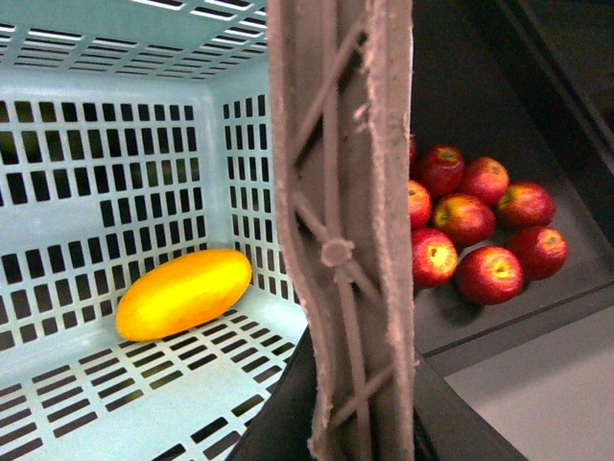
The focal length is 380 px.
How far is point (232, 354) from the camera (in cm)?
28.5
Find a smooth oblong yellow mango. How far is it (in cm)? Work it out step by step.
Location: (195, 287)
Opposite edges: (116, 319), (250, 267)
Apparent span = sqrt((250 - 116)^2 + (319 - 267)^2) = 144 px
True span: about 11.2 cm
Depth = focal length * true span / apparent span = 380 * 11.2 / 144 = 29.6 cm
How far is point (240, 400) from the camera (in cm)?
24.5
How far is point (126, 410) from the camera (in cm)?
24.1
